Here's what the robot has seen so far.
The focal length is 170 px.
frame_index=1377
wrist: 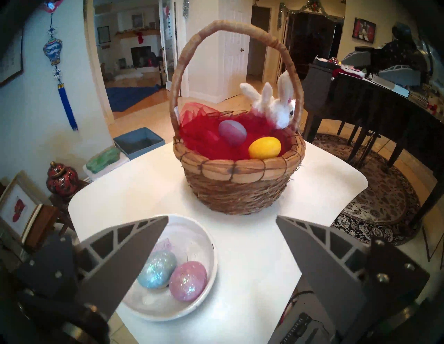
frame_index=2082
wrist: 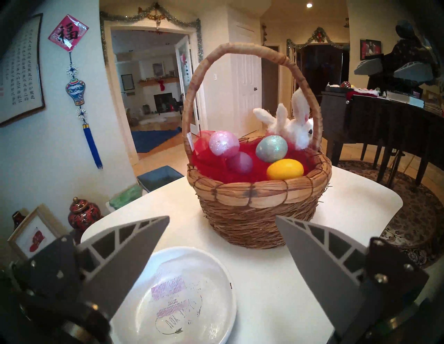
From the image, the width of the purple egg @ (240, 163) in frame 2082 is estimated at 3.5 cm.
